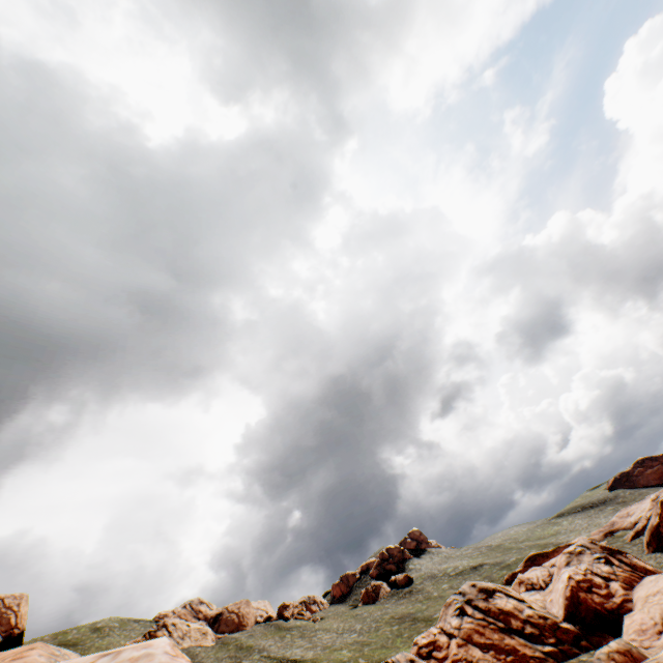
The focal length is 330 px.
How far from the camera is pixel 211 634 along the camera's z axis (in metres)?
67.5

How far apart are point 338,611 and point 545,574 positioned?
45.1 metres

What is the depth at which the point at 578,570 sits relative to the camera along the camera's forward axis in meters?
38.1

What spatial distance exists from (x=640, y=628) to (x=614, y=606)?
4691 millimetres

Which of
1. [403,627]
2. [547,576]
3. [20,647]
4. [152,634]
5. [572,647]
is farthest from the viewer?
[152,634]

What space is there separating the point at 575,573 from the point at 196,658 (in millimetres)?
63050

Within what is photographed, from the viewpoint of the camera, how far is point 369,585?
76438 millimetres

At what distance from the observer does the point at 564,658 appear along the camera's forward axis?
99.9 ft

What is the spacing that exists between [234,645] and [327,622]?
18.0m

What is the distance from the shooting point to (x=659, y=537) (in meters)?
46.2

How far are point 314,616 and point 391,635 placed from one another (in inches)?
1017

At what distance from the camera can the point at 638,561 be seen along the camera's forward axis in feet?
128

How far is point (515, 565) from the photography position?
207 ft

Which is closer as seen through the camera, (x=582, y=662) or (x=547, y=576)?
(x=582, y=662)

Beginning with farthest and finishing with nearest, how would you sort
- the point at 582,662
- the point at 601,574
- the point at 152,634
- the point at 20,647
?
1. the point at 152,634
2. the point at 601,574
3. the point at 582,662
4. the point at 20,647

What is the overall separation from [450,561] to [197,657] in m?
56.1

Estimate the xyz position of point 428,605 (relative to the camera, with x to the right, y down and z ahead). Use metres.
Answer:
(17.26, 48.82, 59.06)

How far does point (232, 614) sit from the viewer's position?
7275 centimetres

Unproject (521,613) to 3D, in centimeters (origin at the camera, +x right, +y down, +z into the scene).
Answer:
(2000, 2970, 3488)

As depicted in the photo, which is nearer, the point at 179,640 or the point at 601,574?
the point at 601,574

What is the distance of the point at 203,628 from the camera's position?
6906 cm

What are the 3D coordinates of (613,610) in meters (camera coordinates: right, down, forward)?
(28.00, 27.69, 32.88)

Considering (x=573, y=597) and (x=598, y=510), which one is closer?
(x=573, y=597)
